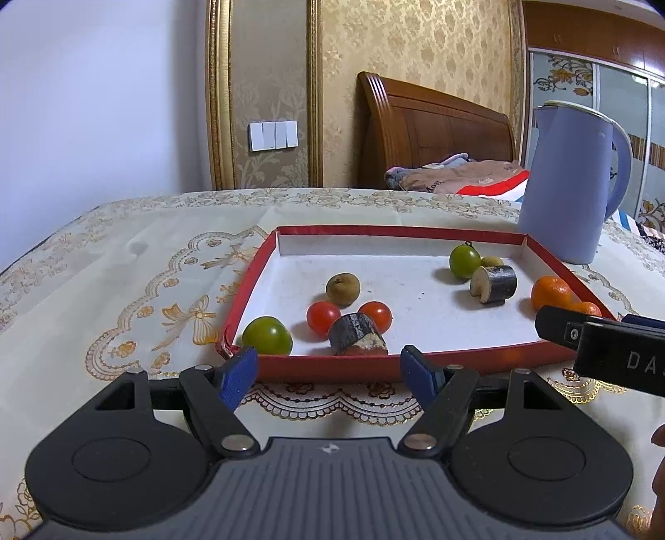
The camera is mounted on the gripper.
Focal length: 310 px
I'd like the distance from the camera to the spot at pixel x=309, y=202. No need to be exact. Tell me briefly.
Looks like 55 centimeters.

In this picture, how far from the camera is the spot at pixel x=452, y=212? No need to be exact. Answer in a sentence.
The depth is 52 centimeters.

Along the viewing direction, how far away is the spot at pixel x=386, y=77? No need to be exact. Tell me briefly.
119 centimeters.

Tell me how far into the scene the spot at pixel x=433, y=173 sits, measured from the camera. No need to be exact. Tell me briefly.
Roughly 116 centimeters from the viewpoint.

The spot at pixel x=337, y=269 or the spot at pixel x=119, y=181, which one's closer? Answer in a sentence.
The spot at pixel x=337, y=269 is in front.

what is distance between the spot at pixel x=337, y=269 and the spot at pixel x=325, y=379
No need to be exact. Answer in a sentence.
My estimate is 16 centimeters.

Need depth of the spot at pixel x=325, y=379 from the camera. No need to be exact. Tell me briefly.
About 19 centimeters from the camera.

